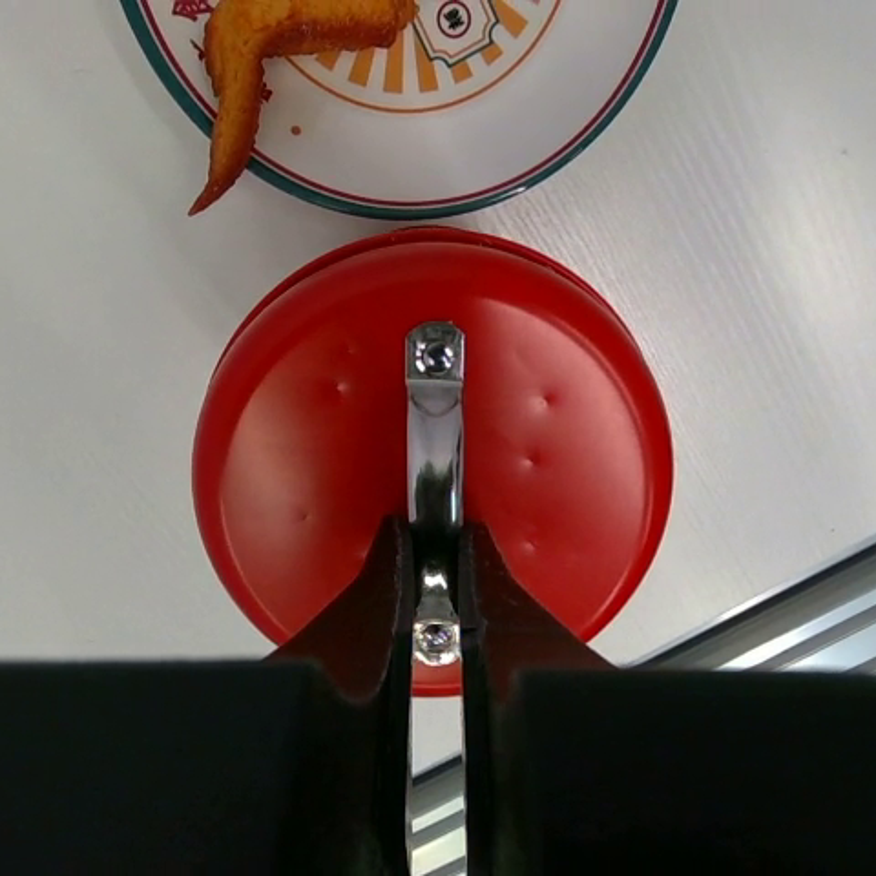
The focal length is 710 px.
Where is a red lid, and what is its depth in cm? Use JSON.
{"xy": [300, 473], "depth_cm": 14.9}
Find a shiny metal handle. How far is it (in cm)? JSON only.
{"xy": [435, 351], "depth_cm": 12.8}
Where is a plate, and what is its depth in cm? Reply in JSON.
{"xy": [442, 123], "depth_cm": 27.1}
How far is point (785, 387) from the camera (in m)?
0.316
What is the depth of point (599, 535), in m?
0.156
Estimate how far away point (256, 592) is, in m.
0.158
